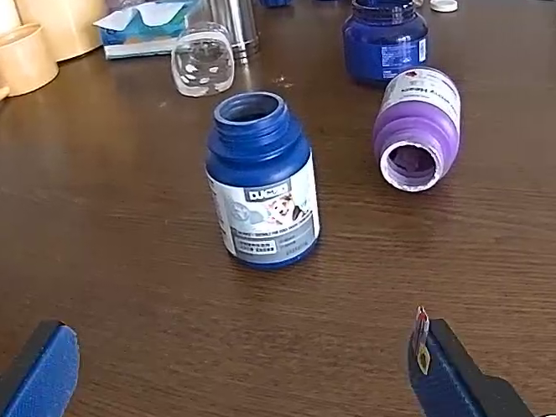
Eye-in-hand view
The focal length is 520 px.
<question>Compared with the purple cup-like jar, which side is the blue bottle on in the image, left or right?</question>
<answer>Left</answer>
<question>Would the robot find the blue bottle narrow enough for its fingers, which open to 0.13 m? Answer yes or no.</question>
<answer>Yes</answer>
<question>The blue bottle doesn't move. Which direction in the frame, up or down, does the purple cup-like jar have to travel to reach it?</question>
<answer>Down</answer>
